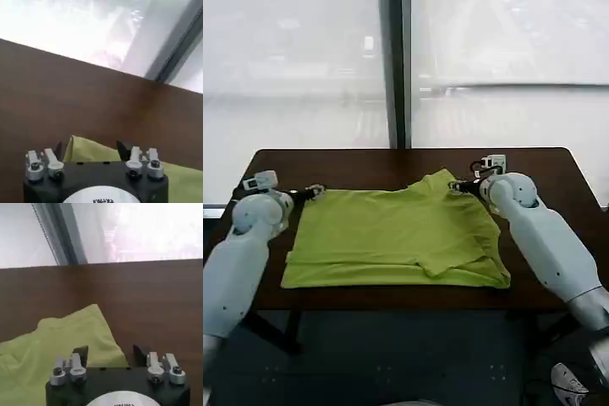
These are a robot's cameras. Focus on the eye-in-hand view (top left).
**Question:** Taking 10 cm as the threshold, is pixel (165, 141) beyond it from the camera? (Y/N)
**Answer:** Y

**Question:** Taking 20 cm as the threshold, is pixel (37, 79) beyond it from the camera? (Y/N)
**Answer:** Y

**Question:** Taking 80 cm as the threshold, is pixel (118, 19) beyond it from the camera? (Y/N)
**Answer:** N

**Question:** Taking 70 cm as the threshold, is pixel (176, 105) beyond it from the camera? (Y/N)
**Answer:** N

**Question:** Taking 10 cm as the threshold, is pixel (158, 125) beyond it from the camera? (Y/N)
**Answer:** Y

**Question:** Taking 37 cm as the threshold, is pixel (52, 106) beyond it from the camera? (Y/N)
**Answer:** N

